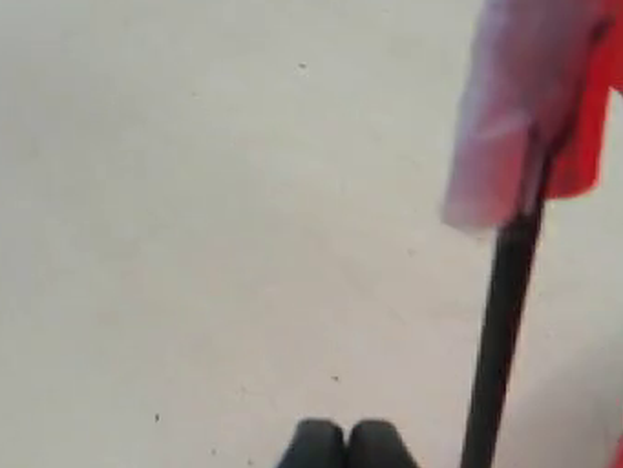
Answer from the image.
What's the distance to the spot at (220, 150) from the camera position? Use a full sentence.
Seen from the camera, the spot at (220, 150) lies at a depth of 35.2 centimeters.
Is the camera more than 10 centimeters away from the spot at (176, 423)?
Yes.
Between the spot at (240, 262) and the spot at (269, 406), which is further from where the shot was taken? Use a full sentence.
Of the spot at (269, 406) and the spot at (240, 262), the one sitting further away is the spot at (240, 262).
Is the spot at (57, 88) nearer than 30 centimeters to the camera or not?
No.
